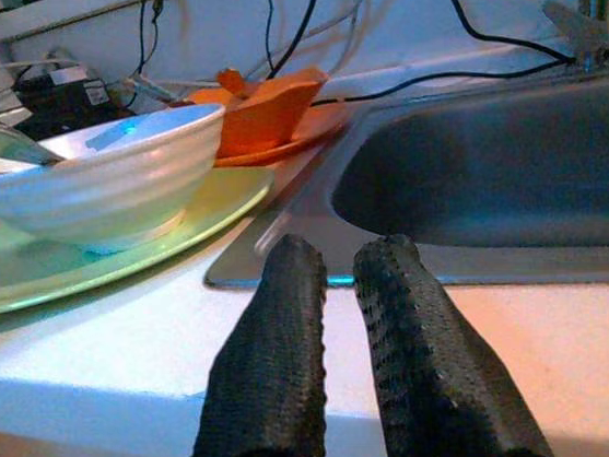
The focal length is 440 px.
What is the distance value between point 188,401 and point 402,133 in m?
0.394

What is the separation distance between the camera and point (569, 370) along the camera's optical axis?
0.132m

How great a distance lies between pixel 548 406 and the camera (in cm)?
12.4

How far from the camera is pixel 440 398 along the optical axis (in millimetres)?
60

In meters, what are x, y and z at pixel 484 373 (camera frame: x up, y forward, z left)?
(-0.021, 0.063, -0.026)

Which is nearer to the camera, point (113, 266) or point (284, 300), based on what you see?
point (284, 300)

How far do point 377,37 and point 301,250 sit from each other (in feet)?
1.808

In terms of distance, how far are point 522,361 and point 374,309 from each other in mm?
80

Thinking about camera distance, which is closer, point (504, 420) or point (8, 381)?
point (504, 420)

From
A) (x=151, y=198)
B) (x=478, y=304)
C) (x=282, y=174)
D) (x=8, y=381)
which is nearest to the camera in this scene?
(x=478, y=304)

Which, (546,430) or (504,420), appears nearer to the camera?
(504,420)

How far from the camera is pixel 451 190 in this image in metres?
0.517

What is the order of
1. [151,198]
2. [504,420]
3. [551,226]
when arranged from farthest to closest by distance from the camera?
[551,226] > [151,198] > [504,420]

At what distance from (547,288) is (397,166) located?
0.320 m

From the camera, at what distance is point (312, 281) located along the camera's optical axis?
0.275 ft

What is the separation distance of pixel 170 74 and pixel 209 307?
0.568 m

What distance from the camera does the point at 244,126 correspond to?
0.399m

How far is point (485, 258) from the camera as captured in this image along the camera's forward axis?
0.191m

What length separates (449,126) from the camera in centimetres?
49.4

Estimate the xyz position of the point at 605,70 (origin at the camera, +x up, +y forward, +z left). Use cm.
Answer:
(16.8, 45.2, -31.9)

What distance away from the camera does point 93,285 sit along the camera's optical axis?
234mm

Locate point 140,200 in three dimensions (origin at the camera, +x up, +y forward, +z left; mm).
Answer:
(15, 237, 88)
